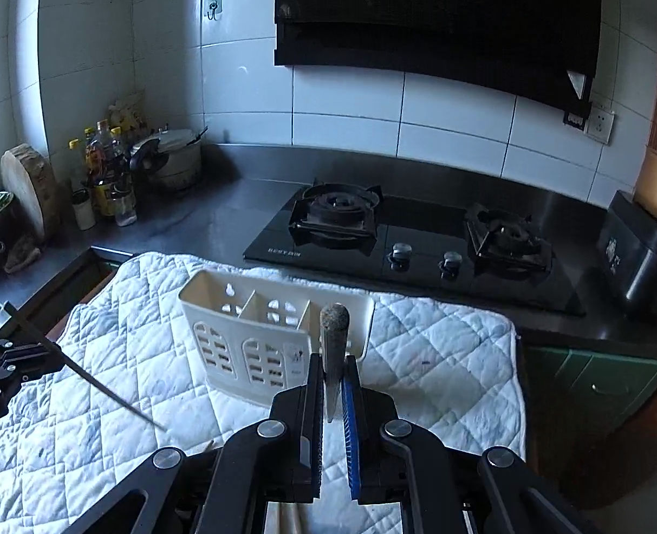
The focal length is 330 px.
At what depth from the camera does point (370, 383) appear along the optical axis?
40.8cm

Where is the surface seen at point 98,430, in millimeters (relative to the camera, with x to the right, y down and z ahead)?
(-289, 201, 308)

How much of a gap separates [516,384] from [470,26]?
31.75 inches

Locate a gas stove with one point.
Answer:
[410,243]

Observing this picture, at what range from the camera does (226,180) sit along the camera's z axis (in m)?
1.06

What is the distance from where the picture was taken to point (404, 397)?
1.272ft

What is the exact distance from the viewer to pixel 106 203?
2.581 ft

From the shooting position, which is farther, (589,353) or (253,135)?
(253,135)

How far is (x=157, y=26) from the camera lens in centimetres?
84.4

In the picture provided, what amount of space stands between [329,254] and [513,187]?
620mm

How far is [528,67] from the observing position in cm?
65.0

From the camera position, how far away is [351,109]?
91.0cm

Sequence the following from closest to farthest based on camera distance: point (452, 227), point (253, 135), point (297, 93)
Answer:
point (452, 227)
point (297, 93)
point (253, 135)

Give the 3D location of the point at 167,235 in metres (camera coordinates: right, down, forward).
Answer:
(-0.398, -0.080, 0.756)

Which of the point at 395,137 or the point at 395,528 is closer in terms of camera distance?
the point at 395,528

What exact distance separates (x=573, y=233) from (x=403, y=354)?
2.803ft

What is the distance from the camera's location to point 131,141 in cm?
97.1

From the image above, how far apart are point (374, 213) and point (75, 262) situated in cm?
75.8
